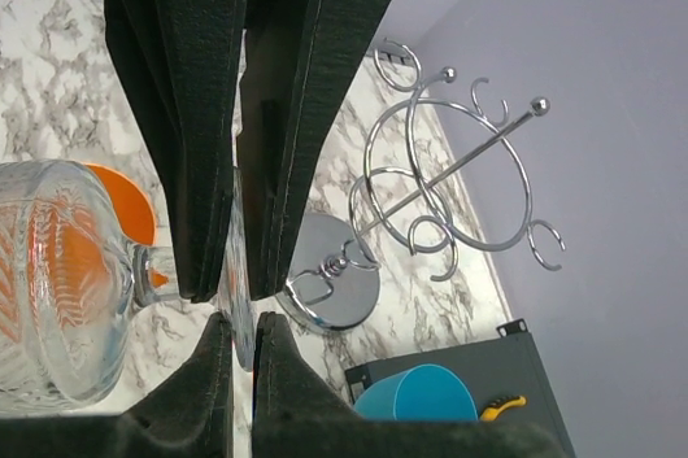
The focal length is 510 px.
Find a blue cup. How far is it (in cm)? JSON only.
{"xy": [423, 393], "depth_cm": 43.6}
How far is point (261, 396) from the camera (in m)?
0.086
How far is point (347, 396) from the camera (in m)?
0.557
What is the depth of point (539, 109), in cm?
35.6
